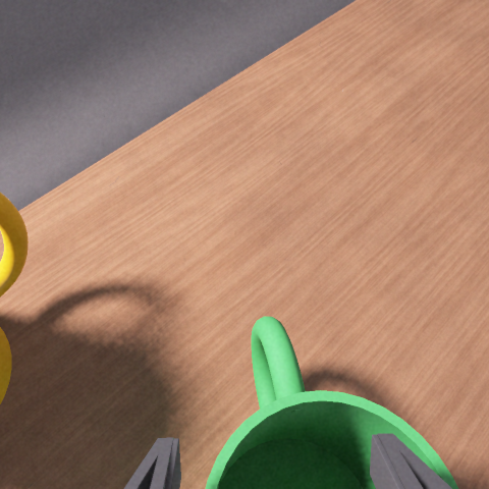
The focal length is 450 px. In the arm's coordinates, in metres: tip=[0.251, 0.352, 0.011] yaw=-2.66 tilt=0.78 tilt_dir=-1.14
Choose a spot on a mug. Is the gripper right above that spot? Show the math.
Mug: pixel (306, 429)
Spot straight below the gripper: (248, 482)
Gap right in the picture ≈ 0.022 m
Gap up in the picture ≈ 0.017 m
Picture right, in the arm's axes = (cos(yaw), sin(yaw)) = (cos(-2.66), sin(-2.66)) = (-0.886, -0.463)
Picture up, in the arm's axes = (-sin(yaw), cos(yaw)) = (0.463, -0.886)
Move = gap right × picture right + gap up × picture up = 0.022 × (-0.886, -0.463) + 0.017 × (0.463, -0.886) = (-0.012, -0.025) m
Goal = tip + move = (0.251, 0.352) + (-0.012, -0.025) = (0.239, 0.327) m
Length of the move = √((-0.012)² + (-0.025)²) = 0.028 m
Lined up (within 0.02 m)? 0.028 ≥ 0.02, so no
